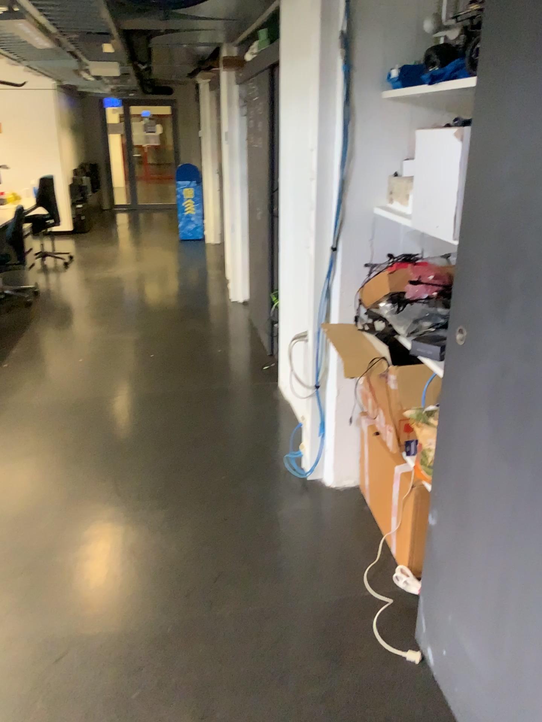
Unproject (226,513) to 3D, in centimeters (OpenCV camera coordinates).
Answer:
(-19, 69, 257)

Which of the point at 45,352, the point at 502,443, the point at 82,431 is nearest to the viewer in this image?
the point at 502,443

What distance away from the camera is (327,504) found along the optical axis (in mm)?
2635

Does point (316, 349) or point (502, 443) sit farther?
point (316, 349)

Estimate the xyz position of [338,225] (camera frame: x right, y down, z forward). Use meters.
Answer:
(0.27, -0.51, 2.39)

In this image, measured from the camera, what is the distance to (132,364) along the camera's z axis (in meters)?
4.22

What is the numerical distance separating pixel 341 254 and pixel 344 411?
69cm

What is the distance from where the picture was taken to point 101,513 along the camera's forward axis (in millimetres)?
2566

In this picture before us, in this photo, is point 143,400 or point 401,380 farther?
point 143,400

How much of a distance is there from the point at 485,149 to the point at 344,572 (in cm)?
156

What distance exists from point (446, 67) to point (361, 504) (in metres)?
1.75

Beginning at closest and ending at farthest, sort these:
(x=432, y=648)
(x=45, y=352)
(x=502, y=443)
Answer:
1. (x=502, y=443)
2. (x=432, y=648)
3. (x=45, y=352)

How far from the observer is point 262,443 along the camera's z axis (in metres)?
3.14

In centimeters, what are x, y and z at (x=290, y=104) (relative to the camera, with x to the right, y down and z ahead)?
(8, -97, 233)

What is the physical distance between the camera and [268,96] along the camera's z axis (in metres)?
3.66

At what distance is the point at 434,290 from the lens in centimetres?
213

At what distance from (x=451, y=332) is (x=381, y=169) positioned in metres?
0.91

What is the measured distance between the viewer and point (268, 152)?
3.82 metres

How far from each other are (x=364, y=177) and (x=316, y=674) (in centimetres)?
172

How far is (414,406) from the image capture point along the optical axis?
6.37 ft

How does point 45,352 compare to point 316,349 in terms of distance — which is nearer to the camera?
point 316,349

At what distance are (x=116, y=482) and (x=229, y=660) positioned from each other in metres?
1.16

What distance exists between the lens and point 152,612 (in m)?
2.04
